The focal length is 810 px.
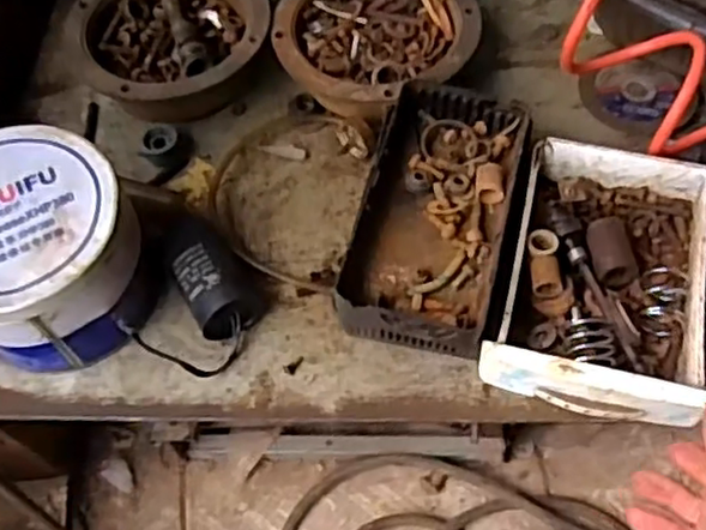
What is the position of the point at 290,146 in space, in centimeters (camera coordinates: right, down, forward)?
(-4.6, -8.8, 60.4)

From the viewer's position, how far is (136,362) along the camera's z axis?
0.523 metres

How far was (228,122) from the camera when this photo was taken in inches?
24.38

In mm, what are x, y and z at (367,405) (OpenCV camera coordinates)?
(9, 86, 499)

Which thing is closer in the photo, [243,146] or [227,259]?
[227,259]

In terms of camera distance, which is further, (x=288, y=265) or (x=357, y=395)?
(x=288, y=265)

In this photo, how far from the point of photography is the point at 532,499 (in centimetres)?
67.3

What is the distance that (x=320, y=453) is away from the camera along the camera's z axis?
2.323 feet

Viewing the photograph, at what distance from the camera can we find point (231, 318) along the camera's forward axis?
51.1 centimetres

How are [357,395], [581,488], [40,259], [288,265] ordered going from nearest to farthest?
[40,259]
[357,395]
[288,265]
[581,488]

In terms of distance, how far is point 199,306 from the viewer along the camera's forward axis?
1.655 feet

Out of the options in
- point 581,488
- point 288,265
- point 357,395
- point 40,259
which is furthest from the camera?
point 581,488

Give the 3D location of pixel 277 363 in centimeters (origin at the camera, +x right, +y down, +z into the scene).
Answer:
(-4.8, 6.2, 51.6)

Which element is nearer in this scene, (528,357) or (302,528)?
(528,357)

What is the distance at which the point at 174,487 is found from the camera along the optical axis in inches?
27.71

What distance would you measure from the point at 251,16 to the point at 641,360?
371 millimetres

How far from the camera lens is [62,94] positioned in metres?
0.639

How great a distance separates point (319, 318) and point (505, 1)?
330 mm

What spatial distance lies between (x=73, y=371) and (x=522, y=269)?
0.290m

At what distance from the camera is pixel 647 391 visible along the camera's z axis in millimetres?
447

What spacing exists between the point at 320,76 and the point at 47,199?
0.678ft

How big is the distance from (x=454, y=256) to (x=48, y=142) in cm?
25.4

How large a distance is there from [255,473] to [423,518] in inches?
5.84
